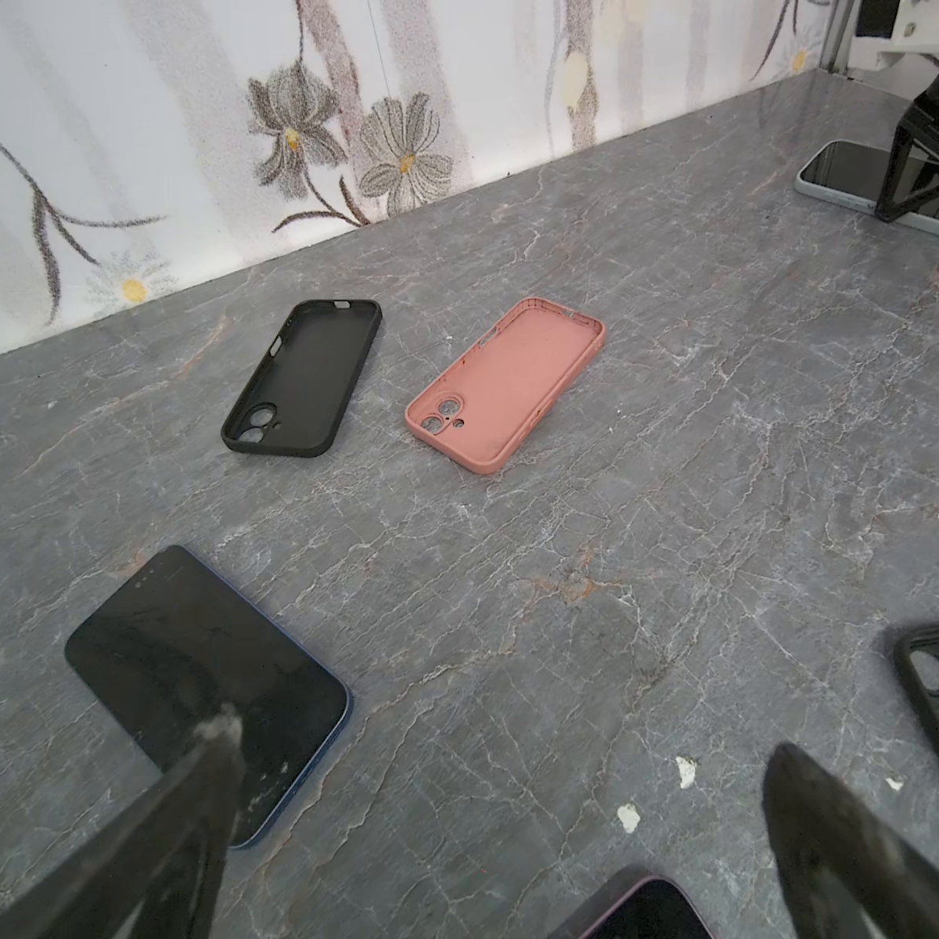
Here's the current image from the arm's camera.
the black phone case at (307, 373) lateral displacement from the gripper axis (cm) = left 14
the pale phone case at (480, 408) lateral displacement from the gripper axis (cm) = left 1
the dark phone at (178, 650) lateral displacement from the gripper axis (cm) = left 16
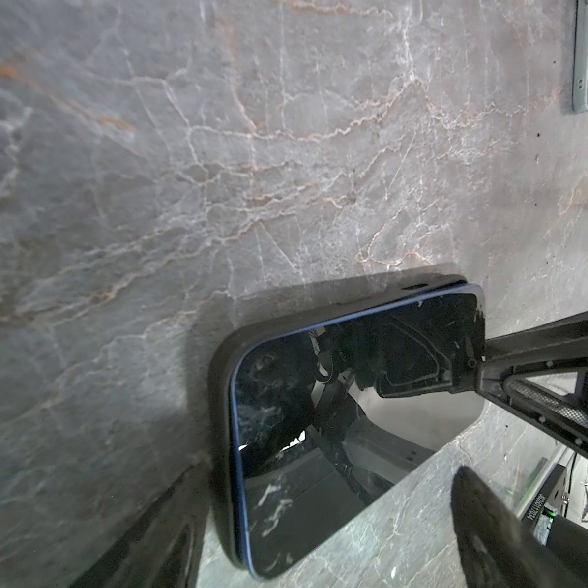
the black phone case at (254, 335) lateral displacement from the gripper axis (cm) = left 2
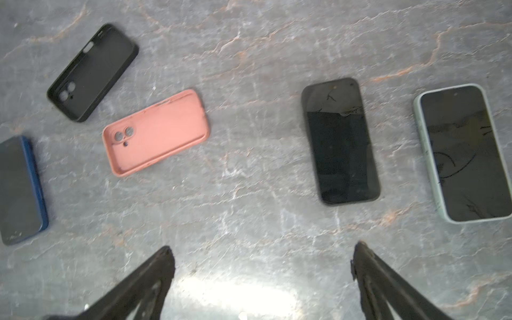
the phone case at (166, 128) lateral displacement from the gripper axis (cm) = left 14
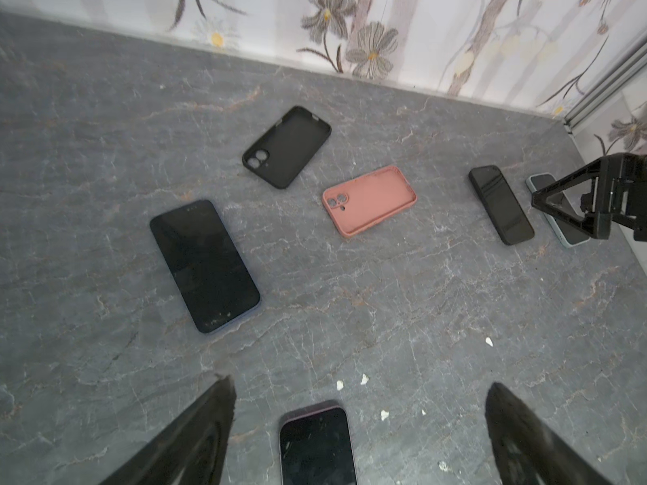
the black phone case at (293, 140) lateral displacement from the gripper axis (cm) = left 10
